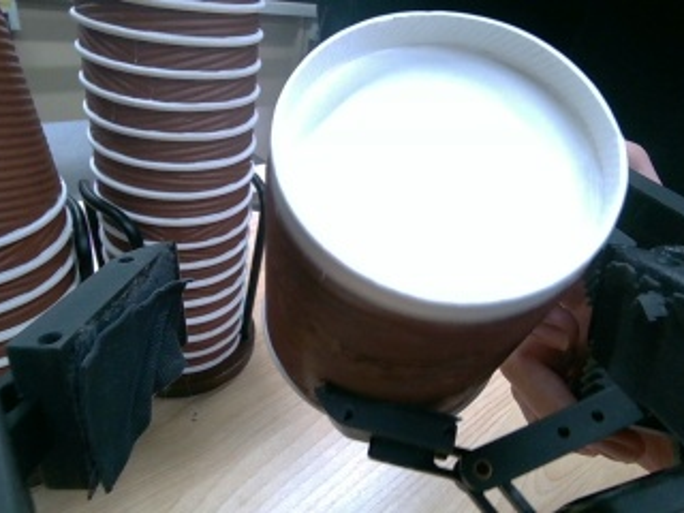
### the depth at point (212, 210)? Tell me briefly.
Point (212, 210) has a depth from the camera of 24.8 centimeters.

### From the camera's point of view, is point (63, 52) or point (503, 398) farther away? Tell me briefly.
Ranking point (503, 398) and point (63, 52) by depth, the farther comes out as point (63, 52).

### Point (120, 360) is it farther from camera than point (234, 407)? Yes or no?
No.

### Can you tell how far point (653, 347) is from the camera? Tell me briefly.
In camera coordinates, point (653, 347) has a depth of 7.3 centimeters.

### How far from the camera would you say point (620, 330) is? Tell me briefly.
The camera sees point (620, 330) at a depth of 8.1 centimeters.

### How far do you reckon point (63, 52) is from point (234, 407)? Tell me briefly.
Point (63, 52) and point (234, 407) sit about 150.9 centimeters from each other.

